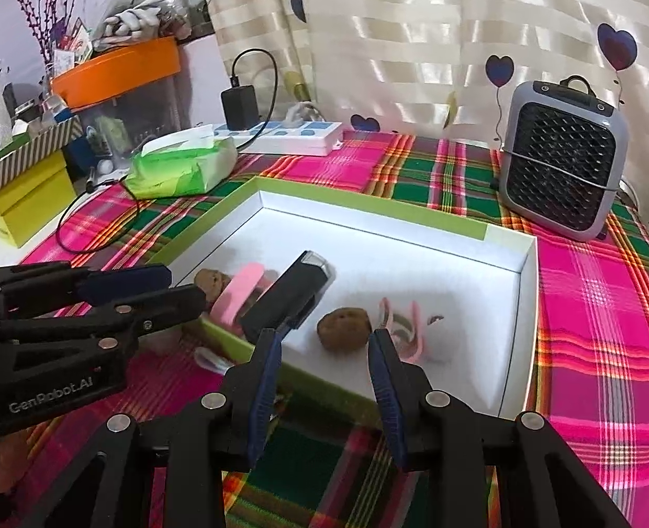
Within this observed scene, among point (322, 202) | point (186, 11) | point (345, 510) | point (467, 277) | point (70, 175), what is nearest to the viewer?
point (345, 510)

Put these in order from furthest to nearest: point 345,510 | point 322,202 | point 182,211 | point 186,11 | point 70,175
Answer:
point 70,175
point 186,11
point 182,211
point 322,202
point 345,510

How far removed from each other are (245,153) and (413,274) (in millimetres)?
328

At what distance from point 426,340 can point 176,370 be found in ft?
0.49

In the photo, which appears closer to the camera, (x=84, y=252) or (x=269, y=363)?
(x=269, y=363)

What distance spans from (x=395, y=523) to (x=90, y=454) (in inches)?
4.93

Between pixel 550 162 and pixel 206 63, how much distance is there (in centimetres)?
58.4

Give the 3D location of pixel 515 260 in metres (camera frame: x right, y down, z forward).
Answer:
(0.139, -0.002, 0.205)

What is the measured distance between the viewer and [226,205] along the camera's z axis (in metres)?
0.26

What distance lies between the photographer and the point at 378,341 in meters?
0.11

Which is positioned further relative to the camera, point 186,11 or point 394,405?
point 186,11

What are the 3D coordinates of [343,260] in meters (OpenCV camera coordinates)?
(0.014, -0.003, 0.242)

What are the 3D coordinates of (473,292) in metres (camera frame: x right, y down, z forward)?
(0.103, 0.020, 0.205)

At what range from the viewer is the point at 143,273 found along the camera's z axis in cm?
16.4

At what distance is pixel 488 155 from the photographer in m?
0.39

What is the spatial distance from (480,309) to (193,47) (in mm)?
639

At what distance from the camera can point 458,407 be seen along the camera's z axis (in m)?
0.07

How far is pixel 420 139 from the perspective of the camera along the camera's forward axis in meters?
0.44

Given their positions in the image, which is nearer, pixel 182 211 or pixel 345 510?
pixel 345 510

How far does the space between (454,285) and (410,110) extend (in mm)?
323

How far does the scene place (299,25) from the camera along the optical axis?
1.292ft

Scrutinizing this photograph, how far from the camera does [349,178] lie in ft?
1.15

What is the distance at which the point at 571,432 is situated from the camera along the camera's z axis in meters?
0.12
